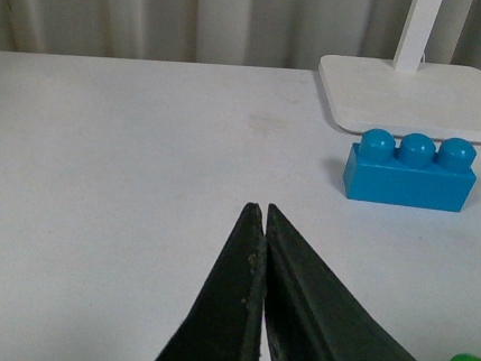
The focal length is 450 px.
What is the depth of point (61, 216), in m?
0.363
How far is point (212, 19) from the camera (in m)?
0.641
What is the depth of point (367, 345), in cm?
6.2
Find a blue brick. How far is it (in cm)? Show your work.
Location: (412, 174)
Endpoints: (406, 205), (414, 133)
Size in the image = sqrt((414 - 406)^2 + (205 - 133)^2) = 72 px
Real size: about 6.4 cm
Distance from the camera = focal length * real size / size in the image = 450 * 6.4 / 72 = 40.0 cm
